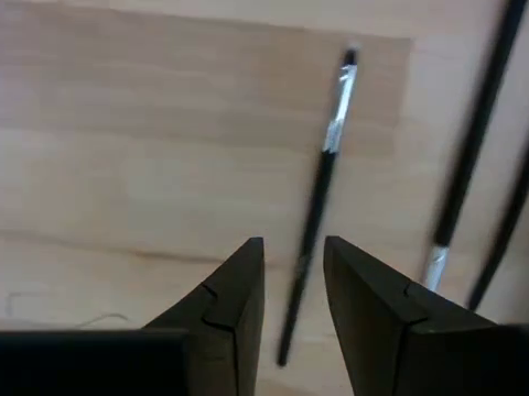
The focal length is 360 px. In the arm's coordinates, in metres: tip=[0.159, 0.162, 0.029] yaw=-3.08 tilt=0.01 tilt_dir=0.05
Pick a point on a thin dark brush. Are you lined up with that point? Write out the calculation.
Thin dark brush: at (319, 198)
Going straight down, the gripper lands at: (293, 204)
Offset right in the image ≈ 0.010 m
Offset up in the image ≈ 0.003 m
Image right, in the arm's axes = (cos(yaw), sin(yaw)) = (cos(-3.08), sin(-3.08)) = (-0.998, -0.062)
Image up, in the arm's axes = (-sin(yaw), cos(yaw)) = (0.062, -0.998)
Move = offset right × image right + offset up × image up = 0.010 × (-0.998, -0.062) + 0.003 × (0.062, -0.998) = (-0.010, -0.004) m
Target = tip + move = (0.159, 0.162) + (-0.010, -0.004) = (0.149, 0.158) m
Length of the move = √((-0.010)² + (-0.004)²) = 0.011 m
Lined up (within 0.02 m)? 0.011 < 0.02, so yes
